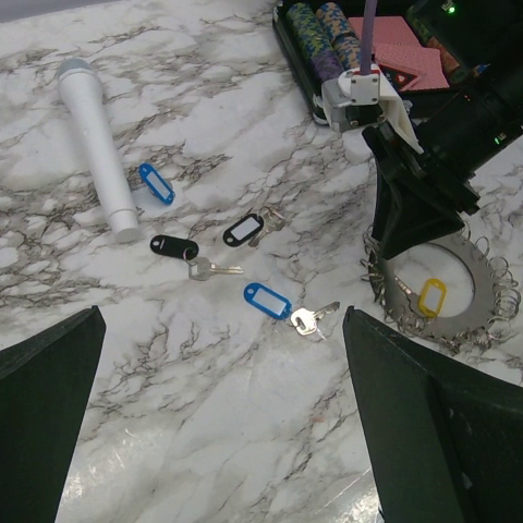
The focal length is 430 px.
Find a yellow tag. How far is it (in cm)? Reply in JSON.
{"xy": [435, 289], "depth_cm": 43.5}
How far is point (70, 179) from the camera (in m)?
0.45
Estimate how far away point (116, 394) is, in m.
0.35
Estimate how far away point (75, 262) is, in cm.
40.5
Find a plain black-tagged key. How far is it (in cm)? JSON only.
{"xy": [248, 228], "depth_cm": 44.2}
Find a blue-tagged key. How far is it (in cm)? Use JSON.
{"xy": [161, 187], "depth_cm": 44.0}
